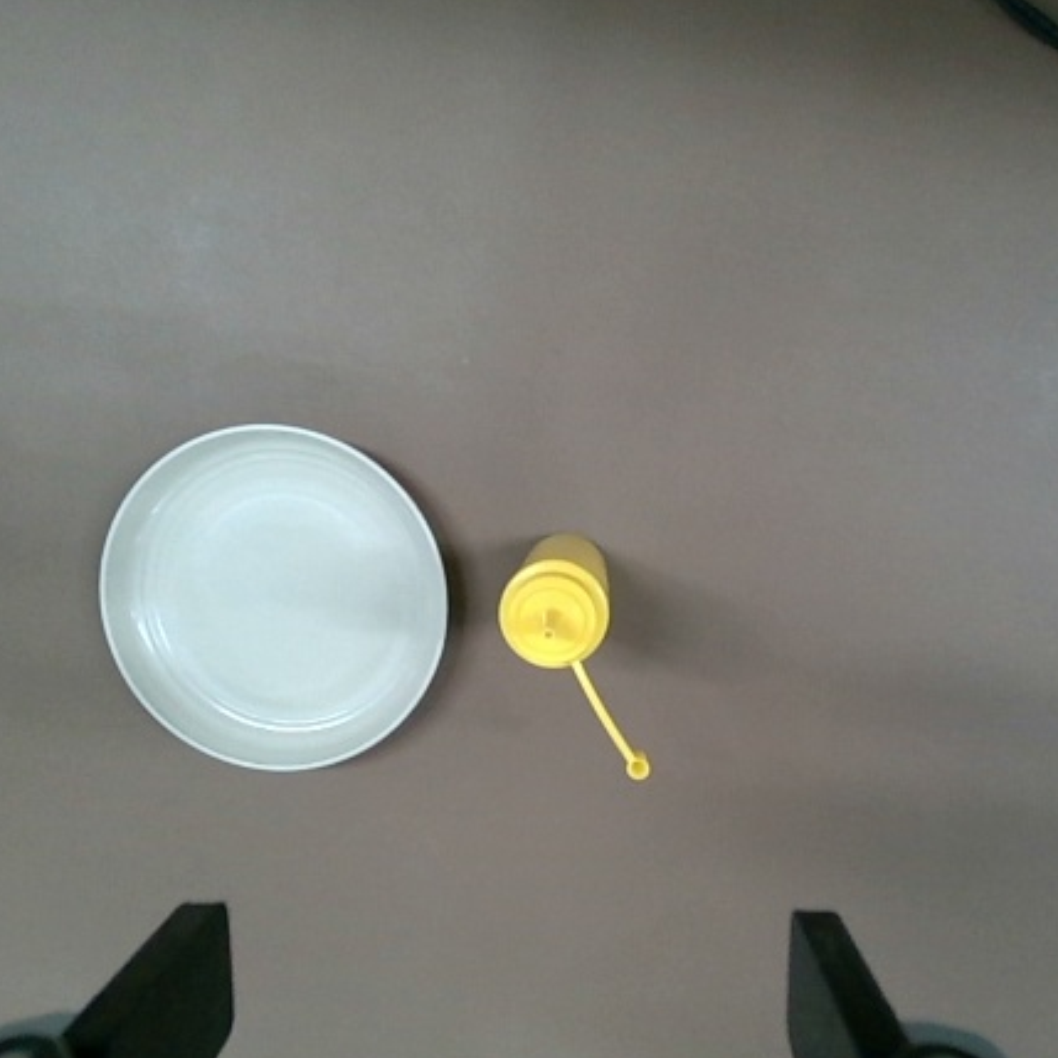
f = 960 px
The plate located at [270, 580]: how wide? Measured across, the plate located at [270, 580] comes to 19.6 centimeters.
